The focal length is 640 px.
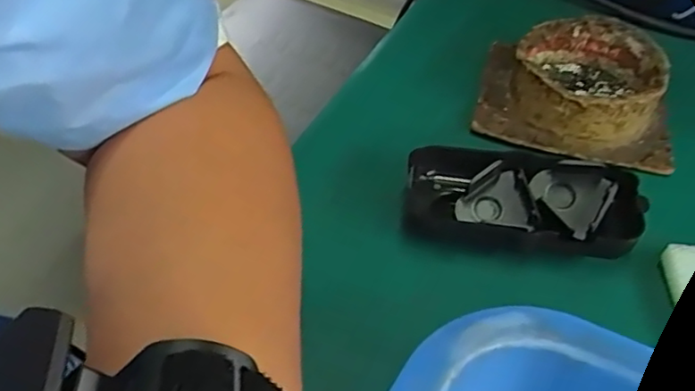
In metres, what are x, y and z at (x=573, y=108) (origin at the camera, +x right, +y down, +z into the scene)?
(0.122, -0.047, 0.345)

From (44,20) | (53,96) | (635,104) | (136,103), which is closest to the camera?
(44,20)

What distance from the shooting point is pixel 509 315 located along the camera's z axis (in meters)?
0.233

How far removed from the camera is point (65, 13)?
8.36 inches

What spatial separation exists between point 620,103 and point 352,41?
1.995 ft

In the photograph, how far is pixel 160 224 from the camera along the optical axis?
270 mm

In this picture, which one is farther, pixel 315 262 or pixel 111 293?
pixel 315 262

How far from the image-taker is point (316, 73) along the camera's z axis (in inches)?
36.64

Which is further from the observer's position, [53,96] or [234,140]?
[234,140]

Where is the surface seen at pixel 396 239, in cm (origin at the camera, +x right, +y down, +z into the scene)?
(2.5, 2.2, 32.3)

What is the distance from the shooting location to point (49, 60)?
21.9cm

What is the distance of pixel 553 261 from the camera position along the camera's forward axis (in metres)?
0.304

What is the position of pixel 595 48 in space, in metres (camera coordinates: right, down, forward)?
(0.157, -0.093, 0.404)

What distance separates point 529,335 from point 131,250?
0.533 ft

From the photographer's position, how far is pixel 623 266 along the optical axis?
1.002ft

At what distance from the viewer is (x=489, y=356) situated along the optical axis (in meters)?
0.226

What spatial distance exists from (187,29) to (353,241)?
0.143 m

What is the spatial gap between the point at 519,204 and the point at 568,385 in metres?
0.122

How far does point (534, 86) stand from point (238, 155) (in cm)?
17.8

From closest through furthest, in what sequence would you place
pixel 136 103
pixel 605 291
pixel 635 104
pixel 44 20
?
pixel 44 20 → pixel 136 103 → pixel 605 291 → pixel 635 104

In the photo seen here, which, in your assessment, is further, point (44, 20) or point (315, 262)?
point (315, 262)

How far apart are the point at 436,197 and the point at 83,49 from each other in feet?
0.596

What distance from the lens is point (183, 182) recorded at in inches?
10.66
